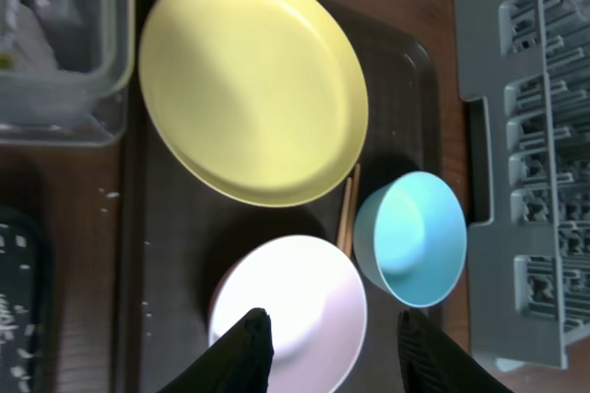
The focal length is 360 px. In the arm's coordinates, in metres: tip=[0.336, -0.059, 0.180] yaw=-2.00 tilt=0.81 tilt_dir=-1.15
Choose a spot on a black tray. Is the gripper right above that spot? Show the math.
Black tray: pixel (203, 230)
Going straight down, the gripper lands at: (177, 273)
Error right in the picture ≈ 0.016 m
Error up in the picture ≈ 0.030 m
Picture right, in the arm's axes = (cos(yaw), sin(yaw)) = (cos(-2.00), sin(-2.00)) = (-0.416, -0.909)
Picture up, in the arm's axes = (-sin(yaw), cos(yaw)) = (0.909, -0.416)
Move = error right × picture right + error up × picture up = 0.016 × (-0.416, -0.909) + 0.030 × (0.909, -0.416) = (0.021, -0.027) m
Goal = tip + move = (0.336, -0.059) + (0.021, -0.027) = (0.357, -0.086) m
Distance to move = √(0.021² + (-0.027)²) = 0.034 m
Lined up (within 0.02 m)? 0.034 ≥ 0.02, so no
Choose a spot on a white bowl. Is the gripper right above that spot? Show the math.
White bowl: pixel (293, 278)
Going straight down, the gripper lands at: (177, 273)
Error right in the picture ≈ 0.087 m
Error up in the picture ≈ -0.006 m
Picture right, in the arm's axes = (cos(yaw), sin(yaw)) = (cos(-2.00), sin(-2.00)) = (-0.416, -0.909)
Picture up, in the arm's axes = (-sin(yaw), cos(yaw)) = (0.909, -0.416)
Move = error right × picture right + error up × picture up = 0.087 × (-0.416, -0.909) + (-0.006) × (0.909, -0.416) = (-0.042, -0.077) m
Goal = tip + move = (0.336, -0.059) + (-0.042, -0.077) = (0.294, -0.136) m
Distance to move = √((-0.042)² + (-0.077)²) = 0.088 m
Lined up (within 0.02 m)? 0.088 ≥ 0.02, so no
